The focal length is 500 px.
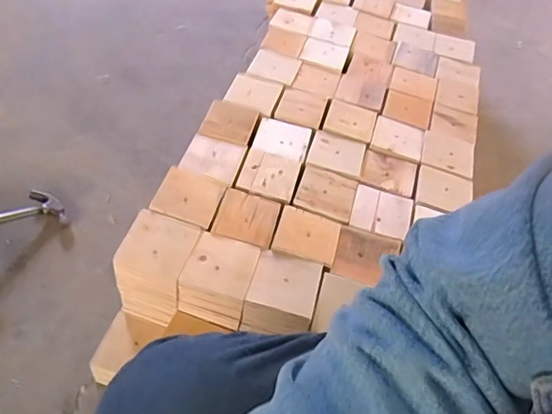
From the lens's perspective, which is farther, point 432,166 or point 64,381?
point 432,166

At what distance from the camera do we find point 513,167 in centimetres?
121.6

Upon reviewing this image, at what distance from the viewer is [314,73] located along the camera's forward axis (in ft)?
3.282

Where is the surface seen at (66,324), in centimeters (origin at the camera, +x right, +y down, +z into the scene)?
(-36.3, 20.3, 85.3)

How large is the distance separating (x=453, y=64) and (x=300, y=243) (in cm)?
63.2

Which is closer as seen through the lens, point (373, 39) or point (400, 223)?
point (400, 223)

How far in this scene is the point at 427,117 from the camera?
3.181 ft

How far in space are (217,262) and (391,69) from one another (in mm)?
617

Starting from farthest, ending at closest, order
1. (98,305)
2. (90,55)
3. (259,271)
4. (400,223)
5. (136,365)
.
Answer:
1. (90,55)
2. (98,305)
3. (400,223)
4. (259,271)
5. (136,365)

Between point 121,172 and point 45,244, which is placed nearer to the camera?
point 45,244

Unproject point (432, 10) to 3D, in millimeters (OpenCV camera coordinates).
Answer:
(390, -490, 1252)

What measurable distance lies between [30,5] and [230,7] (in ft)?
1.990

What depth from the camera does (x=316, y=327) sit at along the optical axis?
2.141ft

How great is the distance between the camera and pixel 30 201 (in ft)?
3.226

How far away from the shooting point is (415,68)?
1.078 m

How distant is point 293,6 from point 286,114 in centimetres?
38.3

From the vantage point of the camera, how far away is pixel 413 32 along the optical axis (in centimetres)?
115.9

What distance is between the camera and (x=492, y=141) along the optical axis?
1261mm

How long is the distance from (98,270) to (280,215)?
38.6cm

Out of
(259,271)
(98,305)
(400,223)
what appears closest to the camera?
(259,271)

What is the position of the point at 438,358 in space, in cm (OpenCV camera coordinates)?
(8.5, 8.0, 26.4)

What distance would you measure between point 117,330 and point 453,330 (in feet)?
2.038

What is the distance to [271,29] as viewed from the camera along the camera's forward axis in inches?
43.95
